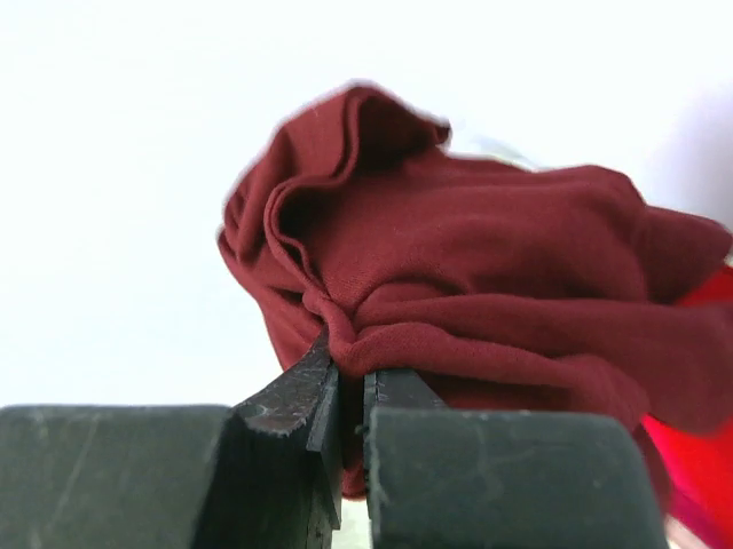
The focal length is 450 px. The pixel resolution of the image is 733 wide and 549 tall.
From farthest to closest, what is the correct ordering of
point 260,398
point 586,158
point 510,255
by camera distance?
point 586,158 → point 510,255 → point 260,398

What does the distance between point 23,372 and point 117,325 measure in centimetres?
13.5

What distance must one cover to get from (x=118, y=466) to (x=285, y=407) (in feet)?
0.15

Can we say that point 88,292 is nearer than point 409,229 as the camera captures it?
No

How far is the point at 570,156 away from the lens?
1.933ft

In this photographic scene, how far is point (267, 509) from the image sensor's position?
0.05m

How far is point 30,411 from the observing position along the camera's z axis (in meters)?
0.03

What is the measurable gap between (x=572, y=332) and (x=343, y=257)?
72 millimetres

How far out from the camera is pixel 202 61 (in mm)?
482

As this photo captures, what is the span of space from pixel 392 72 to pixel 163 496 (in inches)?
24.84

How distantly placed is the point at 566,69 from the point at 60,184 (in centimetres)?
55.3

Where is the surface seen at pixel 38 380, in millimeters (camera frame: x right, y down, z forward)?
(-478, 153, 630)

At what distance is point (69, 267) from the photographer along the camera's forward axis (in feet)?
1.81

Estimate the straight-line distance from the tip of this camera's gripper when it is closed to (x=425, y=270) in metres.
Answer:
0.03

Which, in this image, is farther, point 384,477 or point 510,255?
point 510,255

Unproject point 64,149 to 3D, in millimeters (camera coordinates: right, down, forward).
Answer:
(-330, -131, 473)

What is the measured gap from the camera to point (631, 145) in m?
0.45

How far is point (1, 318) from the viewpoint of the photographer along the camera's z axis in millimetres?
552

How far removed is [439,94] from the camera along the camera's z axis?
64.9 centimetres

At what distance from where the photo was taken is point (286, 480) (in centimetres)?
5.5

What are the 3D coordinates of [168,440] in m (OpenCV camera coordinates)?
(-0.015, 0.012, 0.032)

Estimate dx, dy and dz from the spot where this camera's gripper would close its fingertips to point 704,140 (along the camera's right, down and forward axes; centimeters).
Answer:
(27.6, -12.7, 21.7)

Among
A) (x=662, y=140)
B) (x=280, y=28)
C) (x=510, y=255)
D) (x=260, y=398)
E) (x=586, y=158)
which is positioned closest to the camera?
(x=260, y=398)

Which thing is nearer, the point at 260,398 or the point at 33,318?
the point at 260,398

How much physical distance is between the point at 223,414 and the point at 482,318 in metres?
0.09

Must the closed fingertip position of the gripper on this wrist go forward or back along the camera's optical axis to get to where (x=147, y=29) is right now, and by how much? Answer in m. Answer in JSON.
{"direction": "forward", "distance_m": 0.294}

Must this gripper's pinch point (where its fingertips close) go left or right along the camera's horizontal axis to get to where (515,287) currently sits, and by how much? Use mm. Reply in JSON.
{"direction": "right", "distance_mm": 50}
